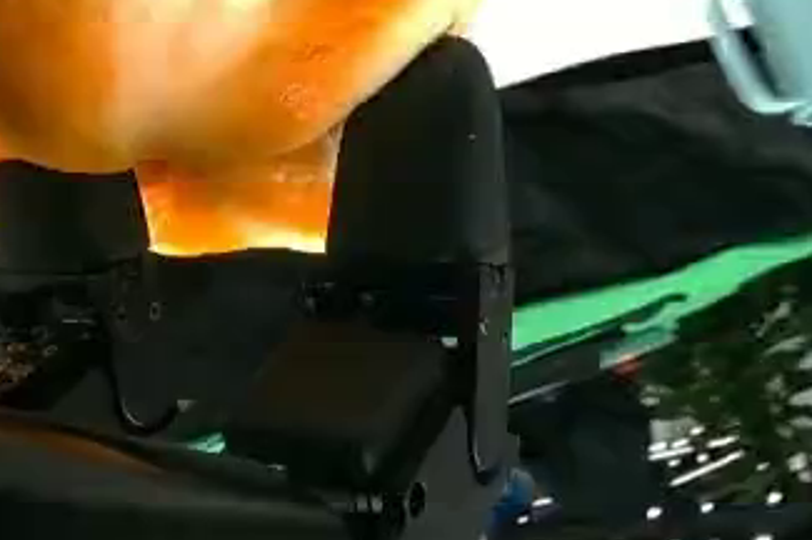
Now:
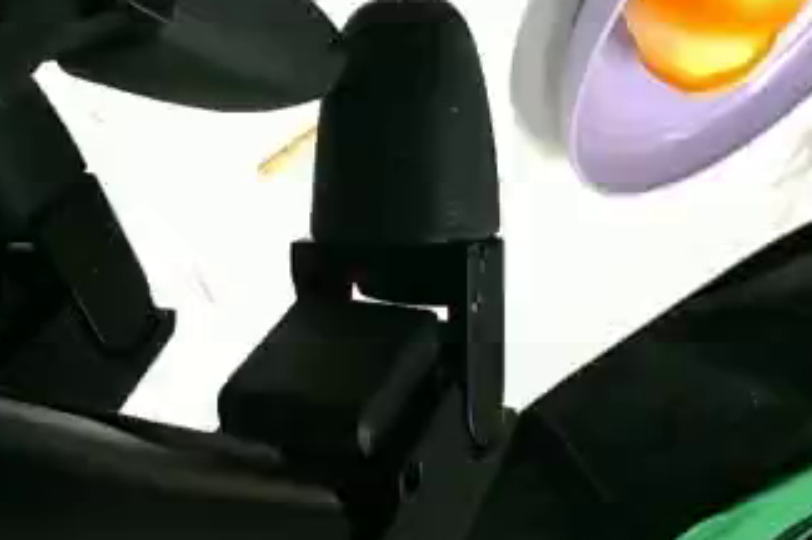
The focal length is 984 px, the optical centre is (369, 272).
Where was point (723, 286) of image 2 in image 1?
[549, 88]
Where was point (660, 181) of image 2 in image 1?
out of view
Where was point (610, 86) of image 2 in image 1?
out of view
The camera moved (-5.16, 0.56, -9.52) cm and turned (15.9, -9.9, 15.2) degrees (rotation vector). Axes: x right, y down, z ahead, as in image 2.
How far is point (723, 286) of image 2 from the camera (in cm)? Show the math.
Same point in image 1: (549, 88)
Lens distortion: small
Corrected for the turn = (549, 88) rotated by (-15.9, 9.9, -15.2) degrees = (705, 294)
Disparity in x = 705 - 723 = -18 px
Pixels from centre = 705 - 369 = 336 px
Depth = (focal length × move right - pixels from centre × move ahead) / disparity = (984 × (-5.16) - 336 × (-9.52)) / (-18) = (-5077.44 - (-3198.72)) / (-18) = -1878.72 / (-18) = 104.4 cm
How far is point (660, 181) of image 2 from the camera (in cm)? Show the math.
Same point in image 1: out of view, so can't triangulate
Estimated depth ≈ 41.8 cm
